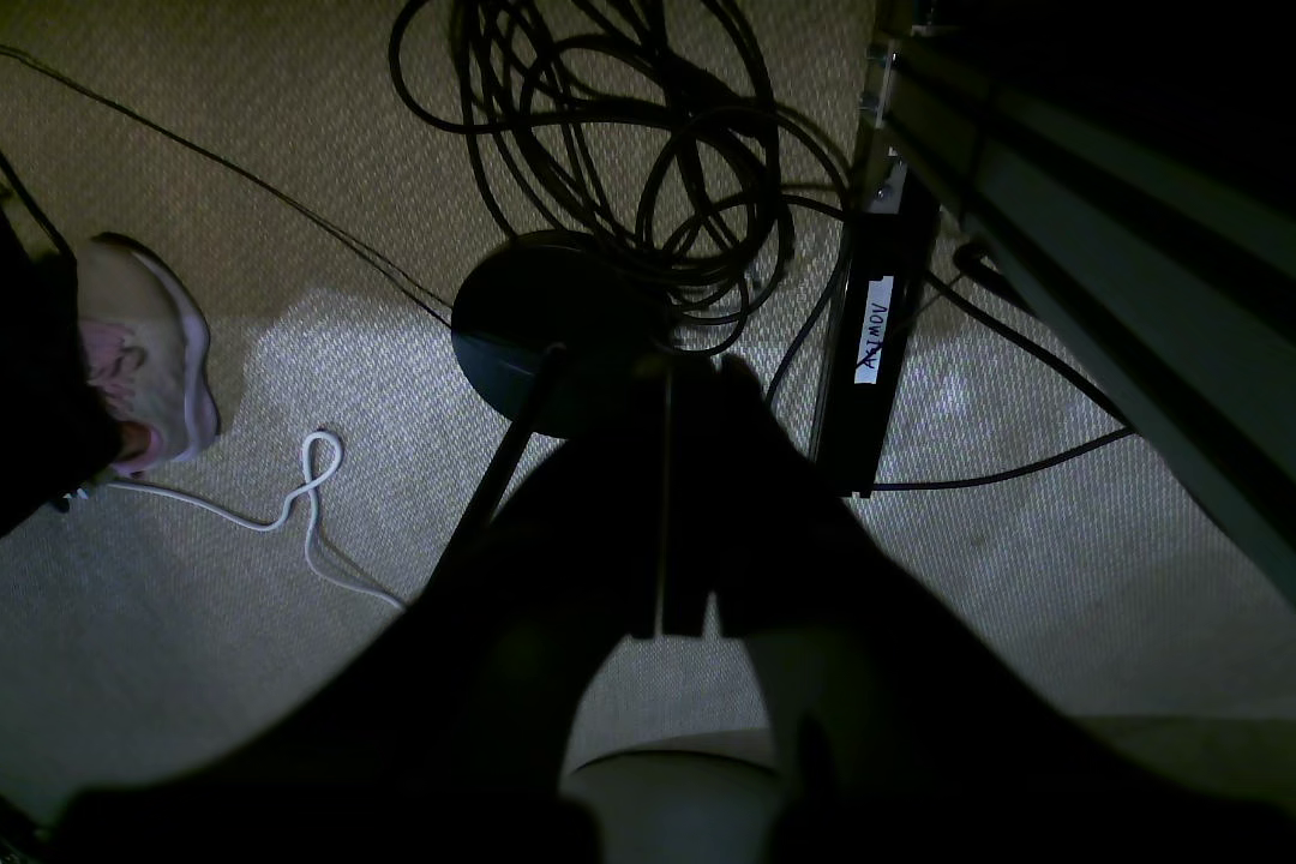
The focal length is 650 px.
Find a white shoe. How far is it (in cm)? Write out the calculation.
Location: (153, 349)
Opposite edges: (130, 239), (166, 462)
Size in pixels = √((166 - 130)² + (462 - 239)²) = 226 px
True size ≈ 29.5 cm
Depth = focal length × true size / size in pixels = 650 × 29.5 / 226 = 84.8 cm
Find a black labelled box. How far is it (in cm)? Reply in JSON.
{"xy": [873, 349], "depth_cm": 75.7}
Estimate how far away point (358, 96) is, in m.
0.666
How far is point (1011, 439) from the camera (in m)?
0.837
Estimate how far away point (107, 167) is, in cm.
71.9
